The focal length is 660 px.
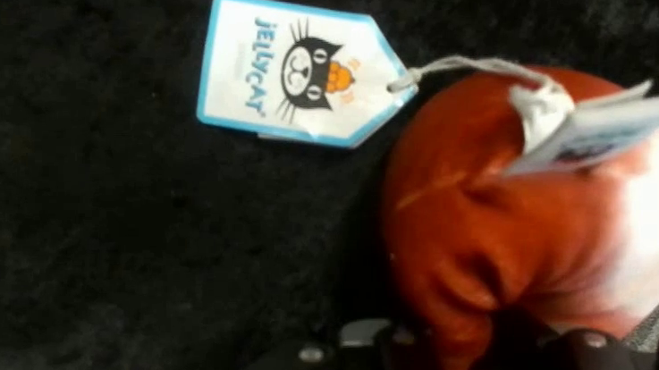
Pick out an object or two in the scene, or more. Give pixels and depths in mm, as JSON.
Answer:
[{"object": "paper tag", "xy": [305, 70], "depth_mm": 177}, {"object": "soft toy", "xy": [528, 227], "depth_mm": 136}]

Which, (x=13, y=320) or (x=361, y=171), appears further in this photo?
(x=361, y=171)

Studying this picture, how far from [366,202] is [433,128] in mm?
44

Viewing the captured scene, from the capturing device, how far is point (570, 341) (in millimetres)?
125

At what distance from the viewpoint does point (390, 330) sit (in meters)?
0.130

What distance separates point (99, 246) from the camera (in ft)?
0.540

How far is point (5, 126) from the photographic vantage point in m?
0.157

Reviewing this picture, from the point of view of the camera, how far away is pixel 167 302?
0.170 meters

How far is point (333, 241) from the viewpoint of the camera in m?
0.182

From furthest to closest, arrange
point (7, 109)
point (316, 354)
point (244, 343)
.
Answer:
point (244, 343), point (7, 109), point (316, 354)

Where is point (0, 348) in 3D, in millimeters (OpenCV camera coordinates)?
(-82, 40, 159)

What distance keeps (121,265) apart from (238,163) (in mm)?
40

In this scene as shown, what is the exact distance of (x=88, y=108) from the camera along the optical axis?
162 millimetres

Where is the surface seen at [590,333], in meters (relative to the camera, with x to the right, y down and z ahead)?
(0.052, 0.030, 0.131)

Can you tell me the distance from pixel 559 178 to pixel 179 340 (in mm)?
103

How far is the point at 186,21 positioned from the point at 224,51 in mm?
12

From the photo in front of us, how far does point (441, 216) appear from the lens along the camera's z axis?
0.138 metres

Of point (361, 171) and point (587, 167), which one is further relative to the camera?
point (361, 171)
